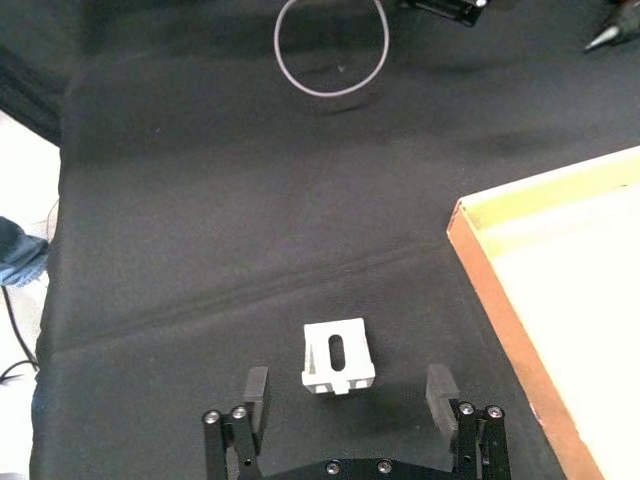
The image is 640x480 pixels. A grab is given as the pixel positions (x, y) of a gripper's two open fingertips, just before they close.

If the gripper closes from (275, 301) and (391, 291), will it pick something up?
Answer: No

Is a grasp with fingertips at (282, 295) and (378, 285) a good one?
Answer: No

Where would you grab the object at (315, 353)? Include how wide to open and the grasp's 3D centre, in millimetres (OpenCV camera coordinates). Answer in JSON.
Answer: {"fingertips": [[287, 359], [386, 349]], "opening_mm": 56, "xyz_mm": [10, 64, 222]}

